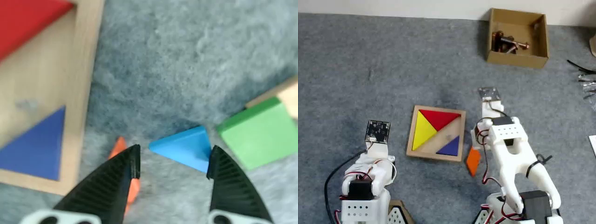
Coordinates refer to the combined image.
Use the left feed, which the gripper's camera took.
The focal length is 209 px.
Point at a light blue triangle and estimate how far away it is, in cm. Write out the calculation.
Pixel: (186, 147)
Edges: (176, 161), (189, 129)
Size in pixels = sqrt((189 - 176)^2 + (161 - 129)^2) = 35 px
Actual size: about 2.0 cm
Depth = focal length * actual size / size in pixels = 209 * 2.0 / 35 = 11.9 cm
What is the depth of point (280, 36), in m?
0.112
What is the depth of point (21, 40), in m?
0.108
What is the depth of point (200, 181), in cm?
13.8
